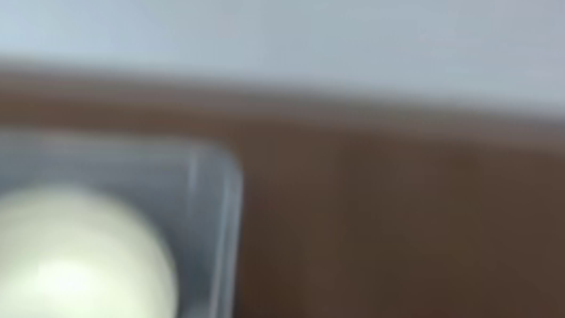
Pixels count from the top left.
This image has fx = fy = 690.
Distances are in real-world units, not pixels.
### How far would I have to move to get from point (248, 180) to point (3, 308) in a straight line? Round it. Reply in plain English.
Point (248, 180) and point (3, 308) sit about 26 cm from each other.

### If I'm looking through this camera, how far away is point (472, 242)? Round it. Reply in plain English.
The distance between the lens and point (472, 242) is 60 cm.

### i need the depth for point (103, 58)
Round it. Reply in plain English.
In this image, the depth of point (103, 58) is roughly 66 cm.

### For this image, determine the depth of point (354, 244). Round it. Reply in plain English.
The distance between the lens and point (354, 244) is 59 cm.

### Work out how much farther point (310, 35) lies from the camera than point (3, 308) does. Round it. Reply in plain English.
Seen from the camera, point (310, 35) lies further off than point (3, 308) by about 19 cm.

### Need to know if point (248, 180) is further from the camera than point (107, 282).
yes

### Give me the direct distance from point (103, 58) to point (310, 35). Round it. Reply in plain English.
Straight-line distance, point (103, 58) to point (310, 35): 20 cm.

### So how far is point (472, 242) from point (354, 244)? Round it. Reply in plain English.
Straight-line distance, point (472, 242) to point (354, 244): 10 cm.

